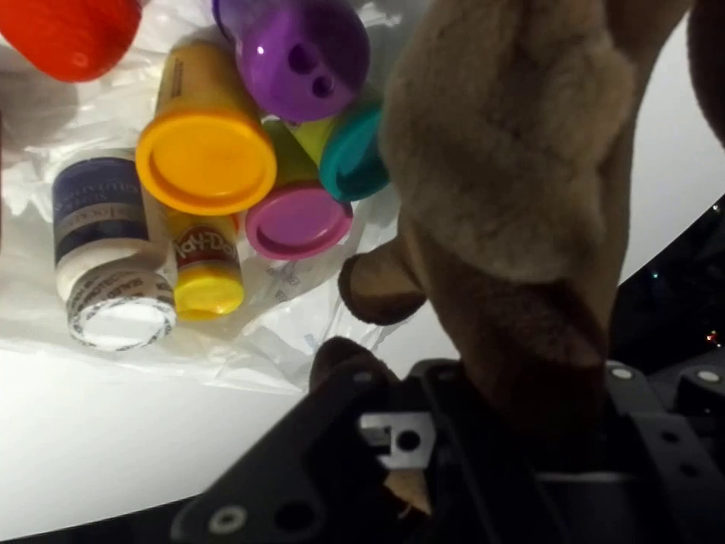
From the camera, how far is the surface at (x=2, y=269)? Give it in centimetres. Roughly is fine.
approx. 25 cm

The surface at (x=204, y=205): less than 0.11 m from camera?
no

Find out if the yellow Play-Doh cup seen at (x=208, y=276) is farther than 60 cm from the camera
no

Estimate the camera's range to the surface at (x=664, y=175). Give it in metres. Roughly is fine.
approx. 0.47 m

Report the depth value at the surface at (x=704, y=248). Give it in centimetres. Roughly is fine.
approx. 263 cm

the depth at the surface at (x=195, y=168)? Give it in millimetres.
approx. 218 mm

